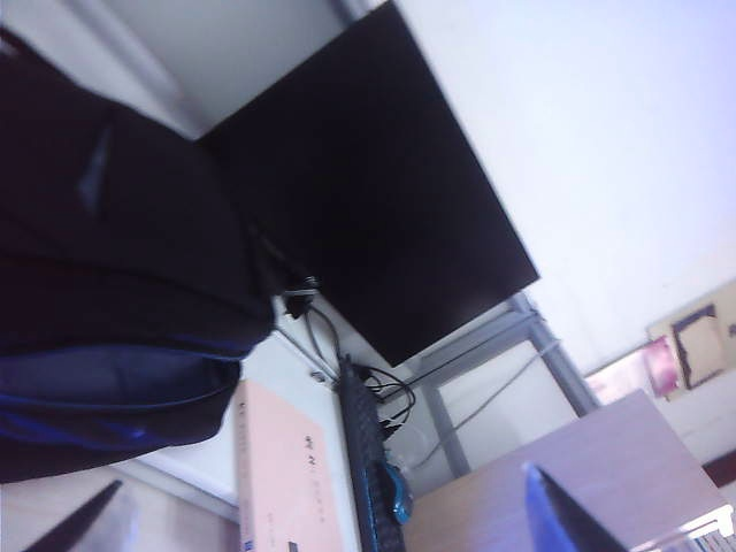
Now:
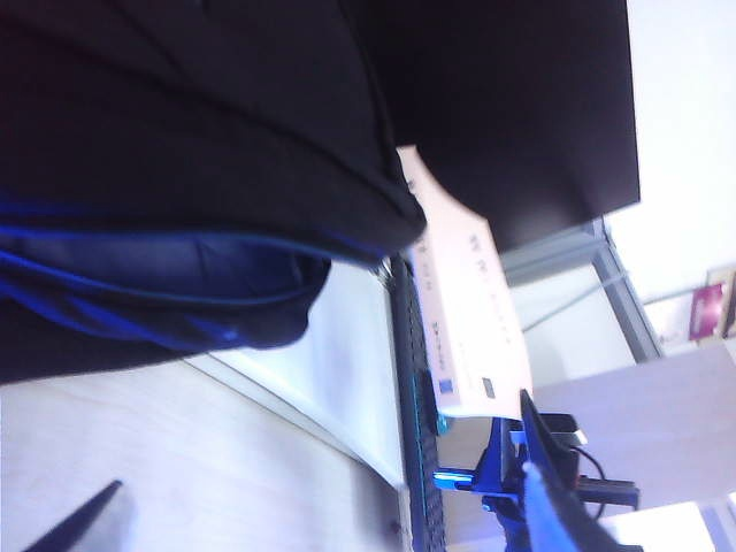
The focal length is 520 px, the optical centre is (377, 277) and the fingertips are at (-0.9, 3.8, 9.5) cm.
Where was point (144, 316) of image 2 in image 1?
[61, 422]
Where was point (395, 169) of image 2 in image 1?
[261, 286]
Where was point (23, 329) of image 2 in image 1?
out of view
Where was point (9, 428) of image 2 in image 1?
out of view
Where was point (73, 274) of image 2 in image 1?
[3, 393]
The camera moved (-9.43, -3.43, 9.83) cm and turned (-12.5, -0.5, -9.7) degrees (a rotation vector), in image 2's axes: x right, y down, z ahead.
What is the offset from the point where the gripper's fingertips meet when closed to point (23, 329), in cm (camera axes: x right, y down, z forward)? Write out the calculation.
Match in image 1: out of view, so can't triangulate
Depth ≈ 23.7 cm
Right of the camera = (x - centre x) * depth / focal length = (23 - 377) * 23.7 / 520 = -16.1 cm
Down from the camera = (y - centre y) * depth / focal length = (329 - 277) * 23.7 / 520 = 2.4 cm
From the fingertips = (right, down, depth) - fingertips = (-16.1, 2.4, 23.7) - (-0.9, 3.8, 9.5) = (-15.2, -1.4, 14.2) cm
Between the fingers? no
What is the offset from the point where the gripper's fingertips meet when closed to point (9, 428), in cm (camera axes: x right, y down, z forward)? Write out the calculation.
Match in image 1: out of view, so can't triangulate
Depth ≈ 27.4 cm
Right of the camera = (x - centre x) * depth / focal length = (9 - 377) * 27.4 / 520 = -19.4 cm
Down from the camera = (y - centre y) * depth / focal length = (428 - 277) * 27.4 / 520 = 8.0 cm
From the fingertips = (right, down, depth) - fingertips = (-19.4, 8.0, 27.4) - (-0.9, 3.8, 9.5) = (-18.5, 4.2, 17.9) cm
Between the fingers? no
